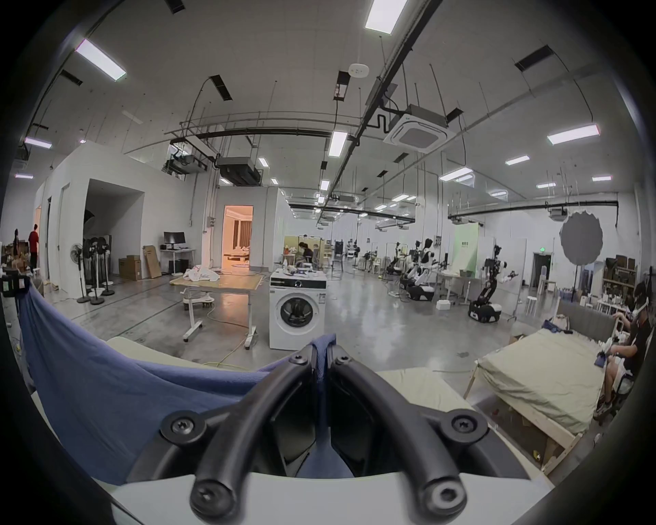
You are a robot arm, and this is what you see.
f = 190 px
Which lies at a shorter distance from the camera: pixel (307, 155) or pixel (492, 311)?
Pixel (492, 311).
How far back from the lens is pixel (300, 278)?
6.4 feet.
Find the real distance, not the image one, between pixel (340, 190) and pixel (307, 155).
7.8 feet.
